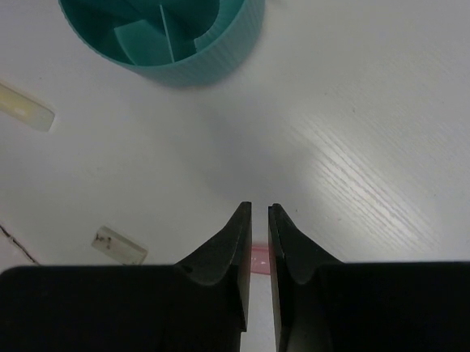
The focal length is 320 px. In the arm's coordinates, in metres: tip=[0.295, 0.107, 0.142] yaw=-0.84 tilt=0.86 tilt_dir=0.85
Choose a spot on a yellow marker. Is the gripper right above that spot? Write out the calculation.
Yellow marker: at (14, 104)
Going straight down, the gripper lands at: (281, 186)
Offset right in the image ≈ -0.280 m
Offset up in the image ≈ 0.085 m
Image right, in the arm's axes = (cos(yaw), sin(yaw)) = (cos(-0.84), sin(-0.84)) = (0.667, -0.745)
Image up, in the arm's axes = (-sin(yaw), cos(yaw)) = (0.745, 0.667)
Move = offset right × image right + offset up × image up = -0.280 × (0.667, -0.745) + 0.085 × (0.745, 0.667) = (-0.123, 0.265) m
New position = tip + move = (0.295, 0.107) + (-0.123, 0.265) = (0.172, 0.372) m
Length of the move = √((-0.123)² + 0.265²) = 0.292 m
Lined up (within 0.02 m)? 0.292 ≥ 0.02, so no
